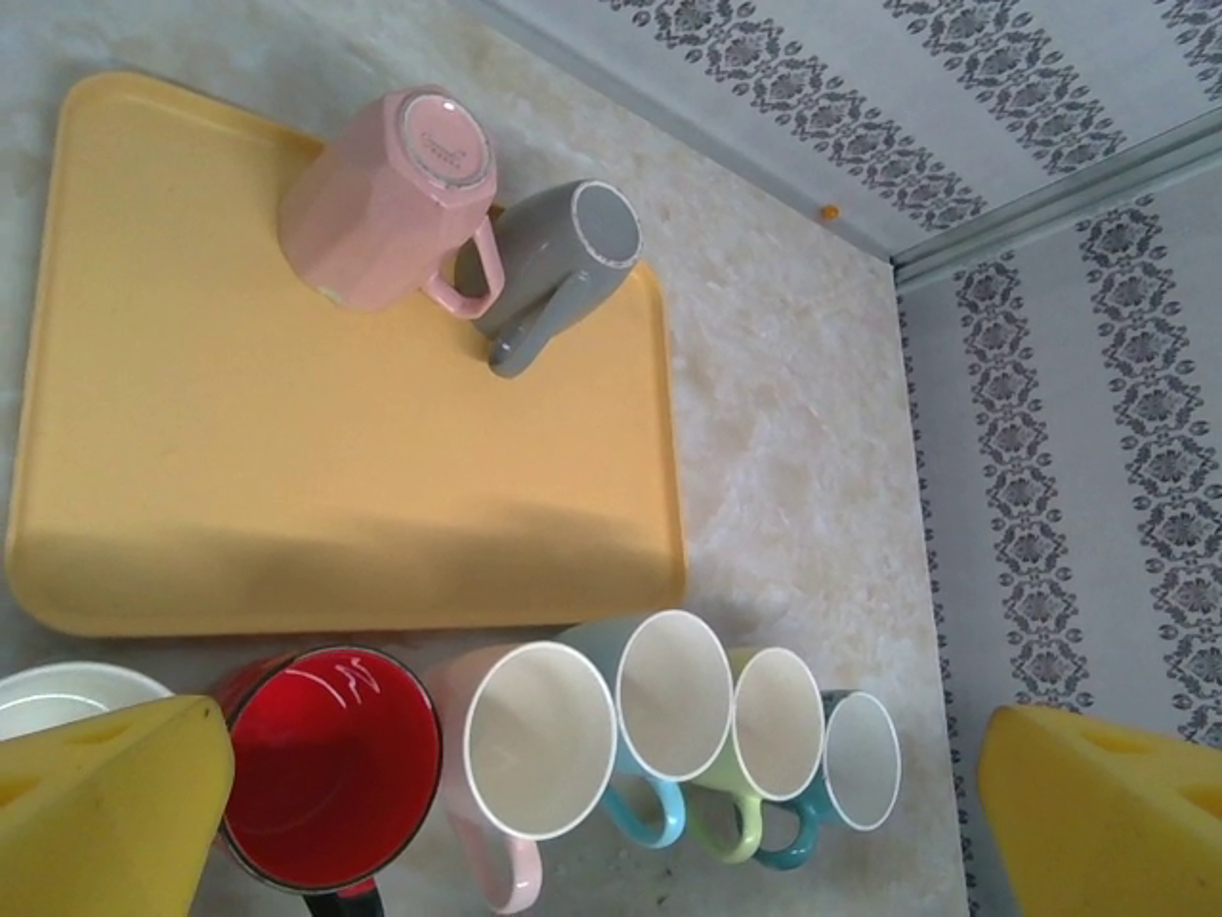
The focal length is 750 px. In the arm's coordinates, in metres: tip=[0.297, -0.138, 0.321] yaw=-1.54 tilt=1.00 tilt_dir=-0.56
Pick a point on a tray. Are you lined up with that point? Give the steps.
Tray: pixel (287, 459)
Where the gripper would land, going straight down: (126, 718)
Gap right in the picture ~ 0.049 m
Gap up in the picture ~ 0.125 m
Picture right, in the arm's axes = (cos(yaw), sin(yaw)) = (cos(-1.54), sin(-1.54)) = (0.031, -1.000)
Picture up, in the arm's axes = (-sin(yaw), cos(yaw)) = (1.000, 0.031)
Move = gap right * picture right + gap up * picture up = 0.049 * (0.031, -1.000) + 0.125 * (1.000, 0.031) = (0.127, -0.045) m
New position = tip + move = (0.297, -0.138) + (0.127, -0.045) = (0.424, -0.183) m
Length of the move = sqrt(0.127**2 + (-0.045)**2) = 0.135 m
Lined up (within 0.02 m)? 0.135 >= 0.02, so no
